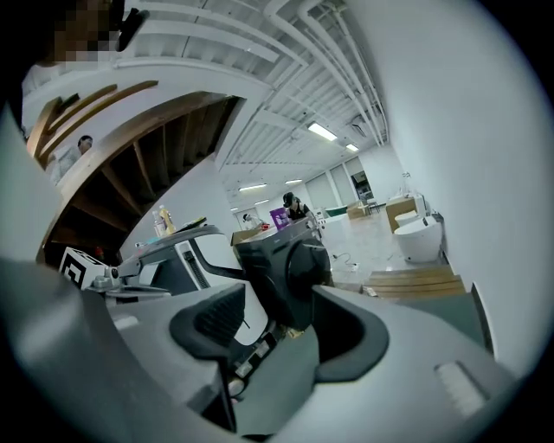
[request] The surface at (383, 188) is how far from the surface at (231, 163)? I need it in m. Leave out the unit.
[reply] 5.45
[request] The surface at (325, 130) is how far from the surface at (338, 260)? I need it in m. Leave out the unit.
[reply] 2.63
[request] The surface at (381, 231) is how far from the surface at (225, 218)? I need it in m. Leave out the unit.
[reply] 3.46
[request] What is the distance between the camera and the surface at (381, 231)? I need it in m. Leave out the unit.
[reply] 2.68
